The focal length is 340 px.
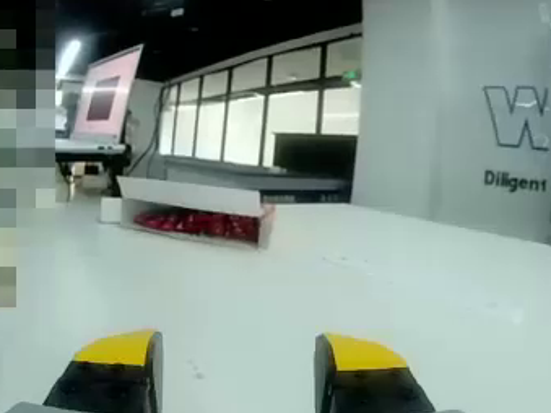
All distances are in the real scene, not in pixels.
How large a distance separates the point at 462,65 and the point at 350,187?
1437 mm

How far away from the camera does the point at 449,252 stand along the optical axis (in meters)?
0.526

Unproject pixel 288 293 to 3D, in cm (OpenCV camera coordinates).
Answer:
(1.4, 9.0, 34.8)

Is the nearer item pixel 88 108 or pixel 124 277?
pixel 124 277

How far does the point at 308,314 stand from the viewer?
30.0 centimetres

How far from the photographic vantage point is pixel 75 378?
0.071m

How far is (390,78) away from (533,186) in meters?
1.432

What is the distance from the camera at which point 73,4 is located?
704mm

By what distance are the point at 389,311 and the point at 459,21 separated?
2727mm

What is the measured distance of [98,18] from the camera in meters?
0.680

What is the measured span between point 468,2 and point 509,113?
945 millimetres

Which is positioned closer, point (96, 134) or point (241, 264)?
point (241, 264)

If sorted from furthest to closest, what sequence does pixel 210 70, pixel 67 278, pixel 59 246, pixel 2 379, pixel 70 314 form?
pixel 210 70 → pixel 59 246 → pixel 67 278 → pixel 70 314 → pixel 2 379

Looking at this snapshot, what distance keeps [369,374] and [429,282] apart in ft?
1.143

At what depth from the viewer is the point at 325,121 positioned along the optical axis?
3807mm

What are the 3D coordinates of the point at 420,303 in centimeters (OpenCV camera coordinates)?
(14.9, 10.2, 32.2)

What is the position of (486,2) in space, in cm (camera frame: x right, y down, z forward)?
(169.7, -149.0, 192.7)

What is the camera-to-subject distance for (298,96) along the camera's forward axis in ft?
13.440

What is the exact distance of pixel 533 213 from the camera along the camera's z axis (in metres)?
1.846

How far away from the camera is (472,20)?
2.047 m

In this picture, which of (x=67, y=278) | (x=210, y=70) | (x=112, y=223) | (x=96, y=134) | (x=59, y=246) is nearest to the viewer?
(x=67, y=278)

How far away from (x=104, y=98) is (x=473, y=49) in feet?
8.273

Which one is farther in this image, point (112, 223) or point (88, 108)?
point (88, 108)
